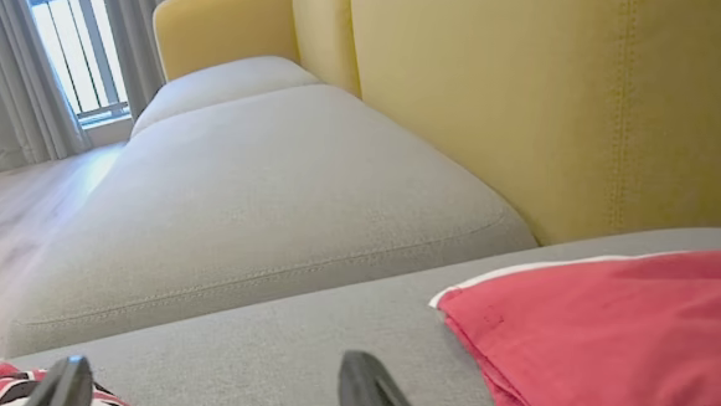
between the point at (526, 147) and the yellow backrest @ (653, 14) which is further from camera
Answer: The point at (526, 147)
In terms of distance from the camera, does the point at (130, 18) exceed the point at (189, 56)?
Answer: Yes
For the log: distance between the point at (188, 11) and the yellow backrest @ (653, 14) (metres)?
Answer: Approximately 2.46 meters
the camera and the point at (188, 11) more than 4 meters apart?
Answer: No
